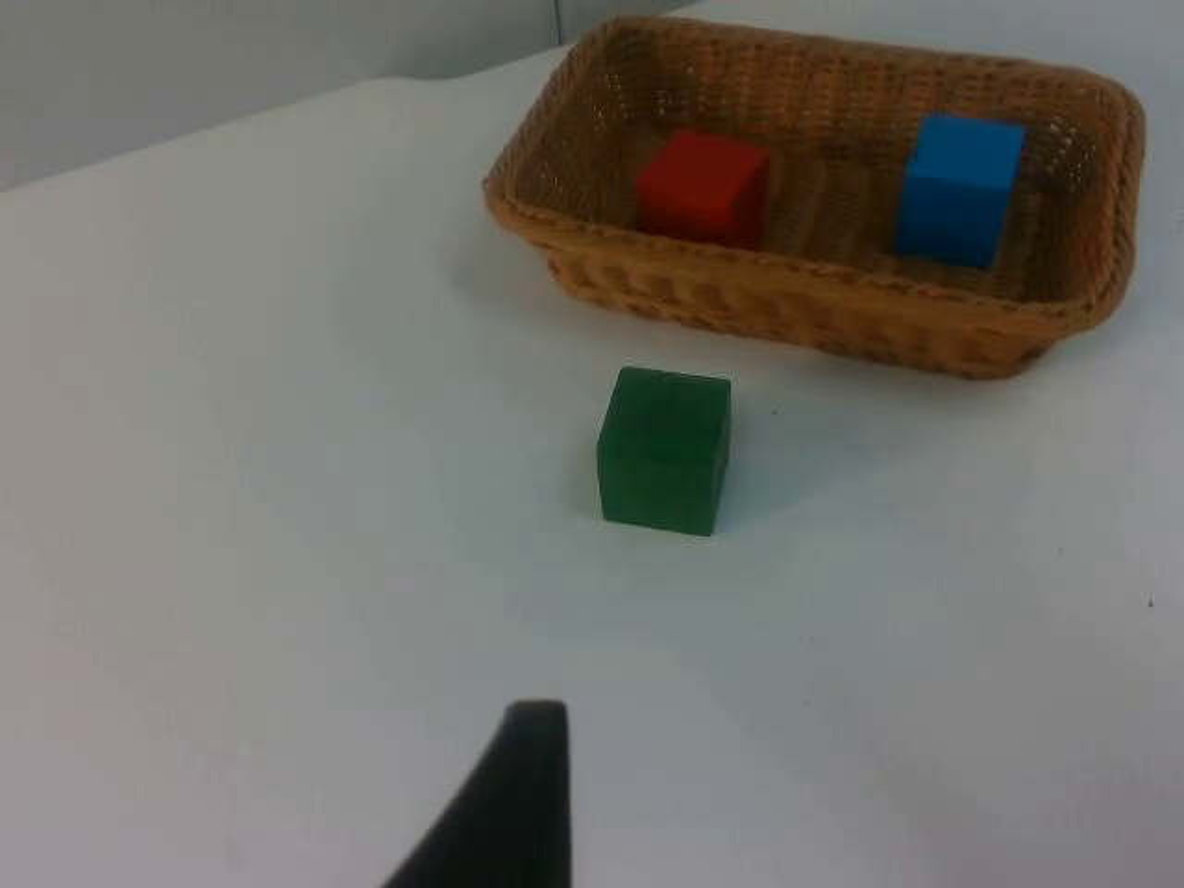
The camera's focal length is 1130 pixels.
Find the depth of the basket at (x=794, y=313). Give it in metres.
Maybe 0.527 metres.
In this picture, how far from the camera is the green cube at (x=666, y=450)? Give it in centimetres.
About 45.5 centimetres.
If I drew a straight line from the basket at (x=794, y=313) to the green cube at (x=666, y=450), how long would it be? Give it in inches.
approx 4.6 inches
